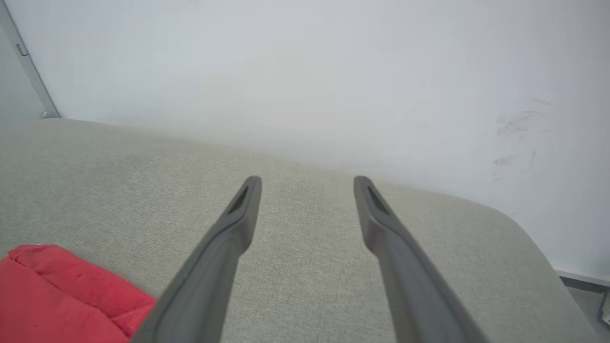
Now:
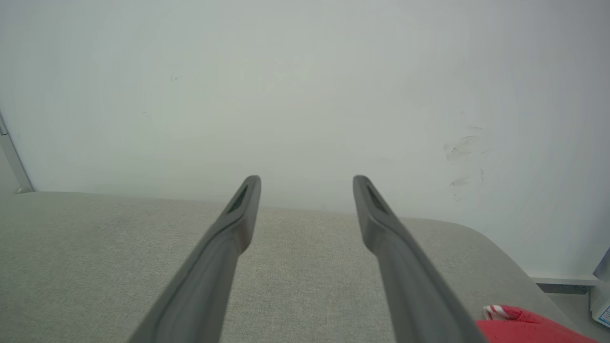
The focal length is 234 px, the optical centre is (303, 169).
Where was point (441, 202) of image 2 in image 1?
[476, 180]
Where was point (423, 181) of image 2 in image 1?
[462, 154]
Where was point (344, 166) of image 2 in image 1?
[376, 125]
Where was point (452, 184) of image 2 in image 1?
[494, 161]
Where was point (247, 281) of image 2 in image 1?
[257, 243]
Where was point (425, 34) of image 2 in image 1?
out of view
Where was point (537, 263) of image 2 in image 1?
[561, 256]
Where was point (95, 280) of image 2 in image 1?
[105, 221]
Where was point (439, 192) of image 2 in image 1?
[477, 168]
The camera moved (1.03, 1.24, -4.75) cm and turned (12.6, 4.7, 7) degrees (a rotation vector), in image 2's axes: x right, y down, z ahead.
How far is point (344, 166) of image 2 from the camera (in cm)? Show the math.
In image 1: (376, 125)
Lens distortion: small
Without the rotation = (376, 125) rotated by (-12.6, -4.7, -7) degrees = (352, 170)
Disparity in x = 352 - 344 = 8 px, too small to triangulate
Estimated depth: about 62.1 cm
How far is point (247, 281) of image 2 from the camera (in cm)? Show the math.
In image 1: (257, 243)
Lens distortion: small
Without the rotation = (257, 243) rotated by (-12.6, -4.7, -7) degrees = (245, 314)
Disparity in y = 314 - 281 = 33 px
Pixels from centre = 314 - 169 = 145 px
Depth = (focal length * move down - pixels from centre * move ahead) / disparity = (234 * 1.24 - 145 * (-4.75)) / 33 = (290.16 - (-688.75)) / 33 = 978.91 / 33 = 29.7 cm
